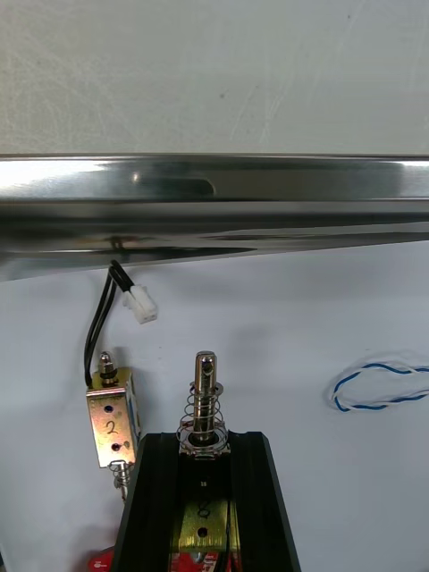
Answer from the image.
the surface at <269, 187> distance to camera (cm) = 9
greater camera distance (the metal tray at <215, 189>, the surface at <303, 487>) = surface at <303, 487>
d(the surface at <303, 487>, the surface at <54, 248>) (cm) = 14
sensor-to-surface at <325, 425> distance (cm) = 14
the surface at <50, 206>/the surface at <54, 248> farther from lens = surface at <54, 248>
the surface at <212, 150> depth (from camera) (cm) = 12
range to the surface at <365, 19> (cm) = 12
